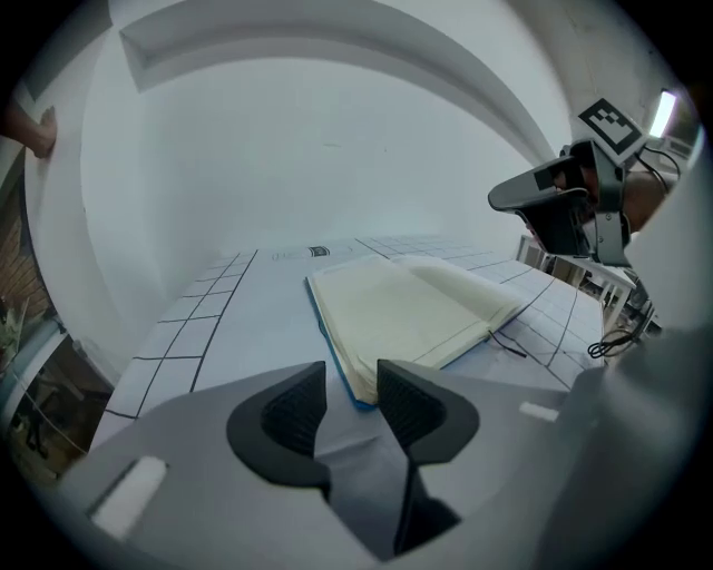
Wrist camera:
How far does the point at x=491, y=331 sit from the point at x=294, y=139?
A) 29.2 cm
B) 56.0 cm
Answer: B
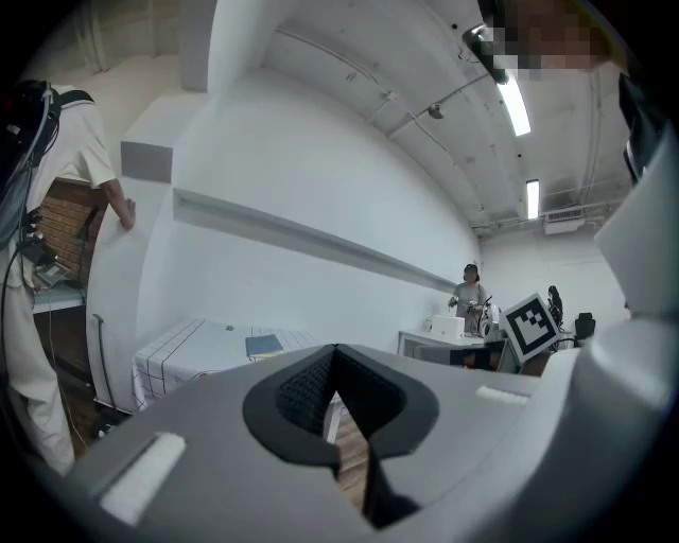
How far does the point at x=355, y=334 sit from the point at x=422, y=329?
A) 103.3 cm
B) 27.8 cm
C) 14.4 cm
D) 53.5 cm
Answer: A
